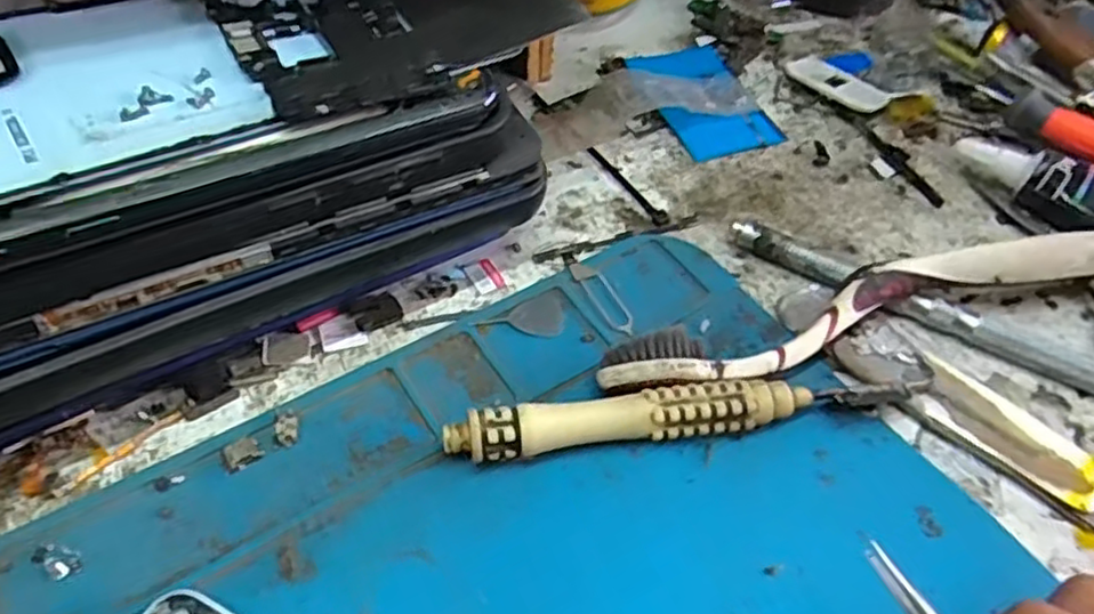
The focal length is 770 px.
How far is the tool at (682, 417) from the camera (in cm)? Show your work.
Edges: (440, 442), (927, 383)
Physical size across the line of sight: about 12.5 cm
Apparent size = sqrt((927 - 440)^2 + (442 - 383)^2) = 491 px
Depth = focal length * physical size / apparent size = 770 * 12.5 / 491 = 19.6 cm
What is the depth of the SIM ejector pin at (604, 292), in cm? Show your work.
Edges: (578, 262), (632, 335)
Physical size across the line of sight: about 2.7 cm
Apparent size = sqrt((632 - 578)^2 + (335 - 262)^2) = 91 px
Depth = focal length * physical size / apparent size = 770 * 2.7 / 91 = 22.8 cm
